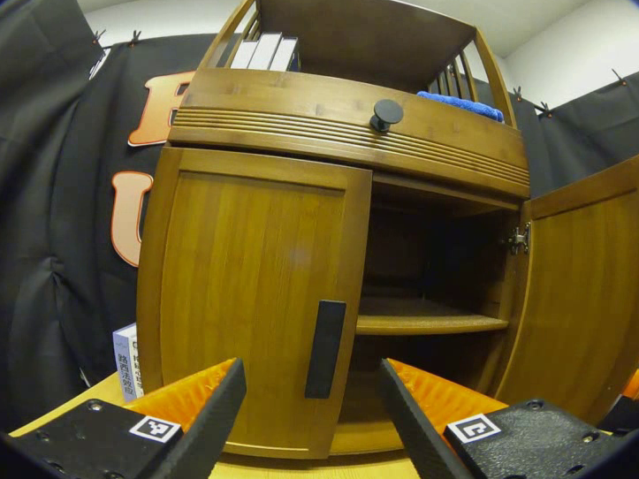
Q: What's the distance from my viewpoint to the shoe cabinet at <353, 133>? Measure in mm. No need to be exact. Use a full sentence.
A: Measured from the camera, the shoe cabinet at <353, 133> is 344 mm away.
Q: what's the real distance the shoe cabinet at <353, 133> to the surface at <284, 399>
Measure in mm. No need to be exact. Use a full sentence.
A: The Euclidean distance from the shoe cabinet at <353, 133> to the surface at <284, 399> measures 411 mm.
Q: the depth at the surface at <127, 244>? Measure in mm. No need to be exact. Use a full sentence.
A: Along the camera's viewing axis, the surface at <127, 244> is 713 mm out.
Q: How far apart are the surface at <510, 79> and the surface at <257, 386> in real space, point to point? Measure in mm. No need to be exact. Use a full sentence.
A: As the crow flies, the surface at <510, 79> to the surface at <257, 386> is 1938 mm.
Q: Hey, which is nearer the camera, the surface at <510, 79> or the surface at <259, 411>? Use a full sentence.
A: Depth-wise, of the surface at <510, 79> and the surface at <259, 411>, the nearer is the surface at <259, 411>.
